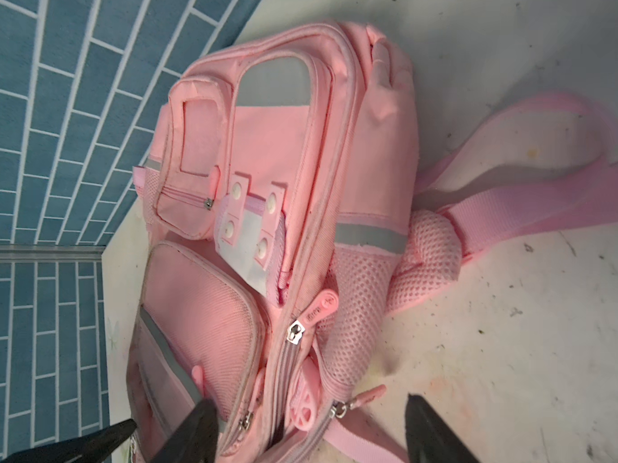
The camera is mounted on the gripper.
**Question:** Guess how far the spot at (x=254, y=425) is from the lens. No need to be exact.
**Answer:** Somewhere near 21 cm.

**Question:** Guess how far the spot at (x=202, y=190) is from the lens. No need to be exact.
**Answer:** Somewhere near 31 cm.

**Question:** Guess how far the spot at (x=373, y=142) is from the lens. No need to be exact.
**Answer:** Somewhere near 16 cm.

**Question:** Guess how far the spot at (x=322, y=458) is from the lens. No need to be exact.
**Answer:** Somewhere near 24 cm.

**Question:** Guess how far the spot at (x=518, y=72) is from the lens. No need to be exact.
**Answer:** Somewhere near 17 cm.

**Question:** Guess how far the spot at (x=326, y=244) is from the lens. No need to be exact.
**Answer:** Somewhere near 17 cm.

